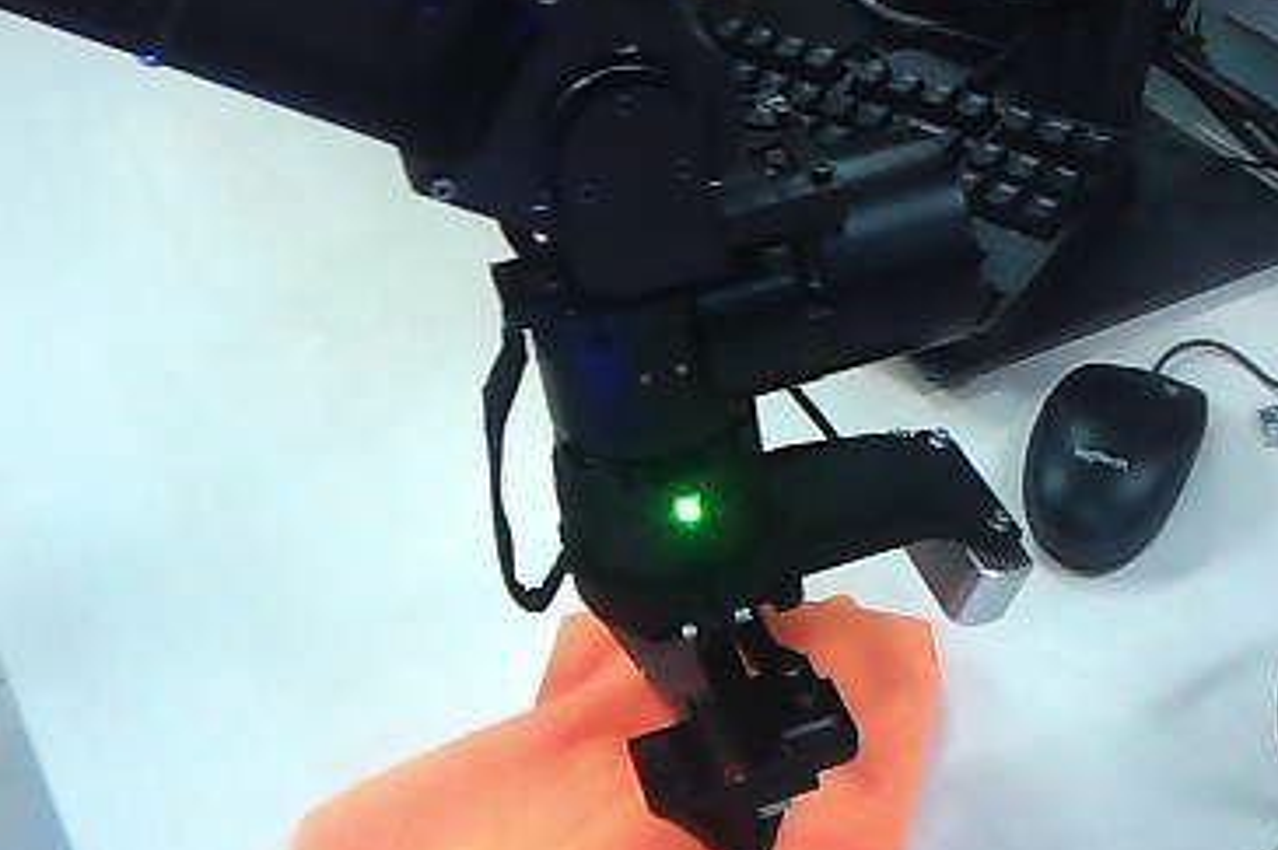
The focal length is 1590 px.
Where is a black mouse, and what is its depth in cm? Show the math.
Pixel: (1118, 431)
Edges: (1030, 437), (1179, 497)
Apparent span = √((1179 - 1030)² + (497 - 437)²) = 161 px
True span ≈ 6.0 cm
Depth = focal length · true span / apparent span = 1590 · 6.0 / 161 = 59.3 cm
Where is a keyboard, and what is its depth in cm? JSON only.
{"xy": [1041, 176], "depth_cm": 69.9}
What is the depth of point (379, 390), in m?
0.694
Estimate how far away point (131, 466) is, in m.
0.666
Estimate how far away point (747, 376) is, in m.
0.404
